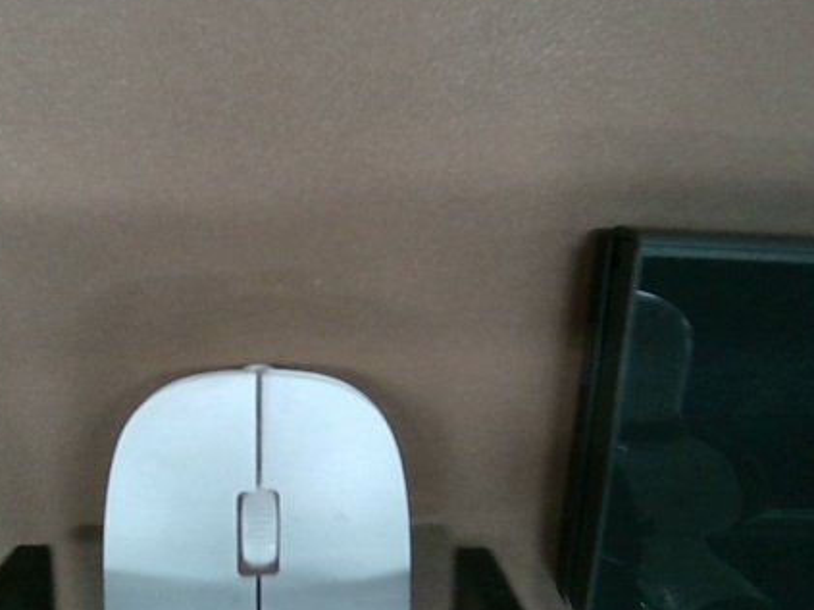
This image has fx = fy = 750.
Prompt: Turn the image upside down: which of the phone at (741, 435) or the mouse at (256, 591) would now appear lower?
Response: The phone.

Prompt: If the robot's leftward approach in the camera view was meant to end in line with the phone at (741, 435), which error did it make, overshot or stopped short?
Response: Overshot.

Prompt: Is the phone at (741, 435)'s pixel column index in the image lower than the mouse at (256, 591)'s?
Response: No.

